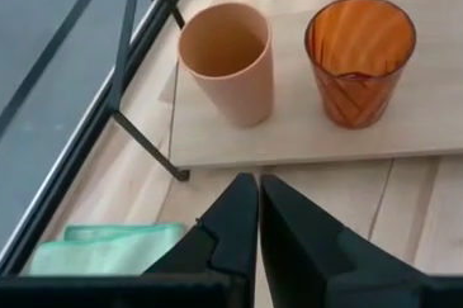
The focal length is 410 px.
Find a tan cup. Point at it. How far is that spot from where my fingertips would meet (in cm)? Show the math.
Where the fingertips would meet: at (257, 191), depth ~ 11.0 cm
Tan cup: at (225, 41), depth ~ 40.7 cm
Ahead = object depth - fingertip depth = 40.7 - 11.0 = 29.7 cm
Right of the fingertips ~ -0.4 cm
Down from the fingertips ~ -9.7 cm
Straight-line distance = sqrt(ahead**2 + right**2 + down**2) = sqrt(29.7**2 + (-0.4)**2 + (-9.7)**2) = 31.2 cm
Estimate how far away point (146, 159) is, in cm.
52.3
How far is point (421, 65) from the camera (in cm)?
43.9
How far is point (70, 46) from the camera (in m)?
1.929
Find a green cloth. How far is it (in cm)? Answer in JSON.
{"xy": [107, 249], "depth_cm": 47.2}
